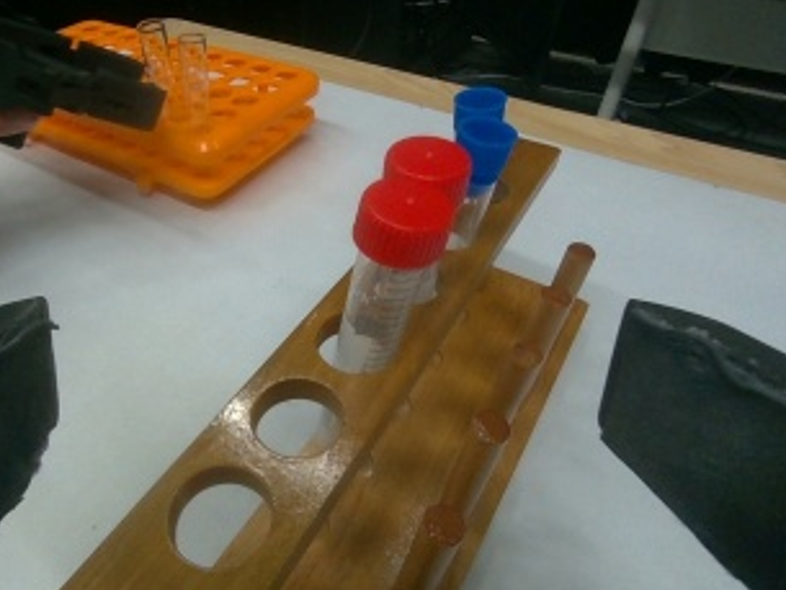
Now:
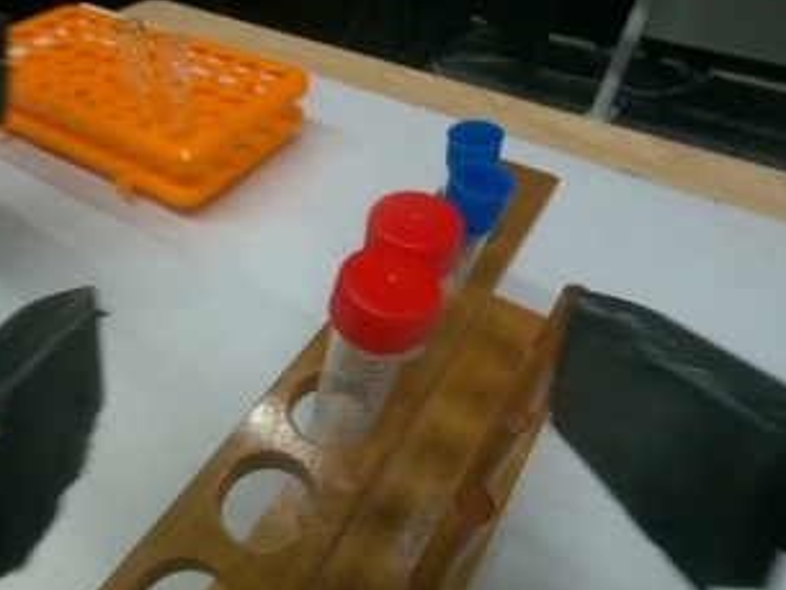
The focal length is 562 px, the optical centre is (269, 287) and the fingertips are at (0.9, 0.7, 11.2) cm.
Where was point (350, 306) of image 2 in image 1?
[373, 225]
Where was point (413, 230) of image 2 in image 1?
[426, 165]
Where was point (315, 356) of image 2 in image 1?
[337, 301]
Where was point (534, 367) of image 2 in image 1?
[543, 316]
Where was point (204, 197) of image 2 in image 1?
[222, 189]
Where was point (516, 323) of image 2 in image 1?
[525, 294]
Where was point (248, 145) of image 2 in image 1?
[262, 142]
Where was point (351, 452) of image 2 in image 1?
[373, 378]
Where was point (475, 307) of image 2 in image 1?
[484, 258]
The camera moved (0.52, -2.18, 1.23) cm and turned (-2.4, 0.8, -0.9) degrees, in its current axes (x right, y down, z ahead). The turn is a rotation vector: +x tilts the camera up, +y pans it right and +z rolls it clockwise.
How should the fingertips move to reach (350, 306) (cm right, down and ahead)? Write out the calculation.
Match in image 1: (373, 225)
Lens distortion: small
Without the rotation = (373, 225) rotated by (2.4, -0.8, 0.9) degrees = (367, 203)
Shift in y = 203 - 306 = -103 px
Pixels from centre = 203 - 287 = -84 px
Depth = (focal length * move down - pixels from centre * move ahead) / shift = (562 * (-2.18) - (-84) * 1.23) / (-103) = (-1225.16 - (-103.32)) / (-103) = -1121.84 / (-103) = 10.9 cm
Right of the camera = (x - centre x) * depth / focal length = (350 - 269) * 10.9 / 562 = 1.6 cm
Down from the camera = (y - centre y) * depth / focal length = (306 - 287) * 10.9 / 562 = 0.4 cm
From the fingertips = (right, down, depth) - fingertips = (1.6, 0.4, 10.9) - (0.9, 0.7, 11.2) = (0.7, -0.3, -0.3) cm
Would the fingertips close on that exact spot? yes
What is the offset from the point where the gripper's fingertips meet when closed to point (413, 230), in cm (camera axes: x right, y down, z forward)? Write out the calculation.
Match in image 1: (426, 165)
Lens distortion: small
Without the rotation = (426, 165) rotated by (2.4, -0.8, 0.9) degrees = (421, 143)
Shift in y = 143 - 230 = -87 px
Pixels from centre = 143 - 287 = -144 px
Depth = (focal length * move down - pixels from centre * move ahead) / shift = (562 * (-2.18) - (-144) * 1.23) / (-87) = (-1225.16 - (-177.12)) / (-87) = -1048.04 / (-87) = 12.0 cm
Right of the camera = (x - centre x) * depth / focal length = (413 - 269) * 12.0 / 562 = 3.1 cm
Down from the camera = (y - centre y) * depth / focal length = (230 - 287) * 12.0 / 562 = -1.2 cm
From the fingertips = (right, down, depth) - fingertips = (3.1, -1.2, 12.0) - (0.9, 0.7, 11.2) = (2.2, -1.9, 0.8) cm
Would the fingertips close on that exact spot? maybe
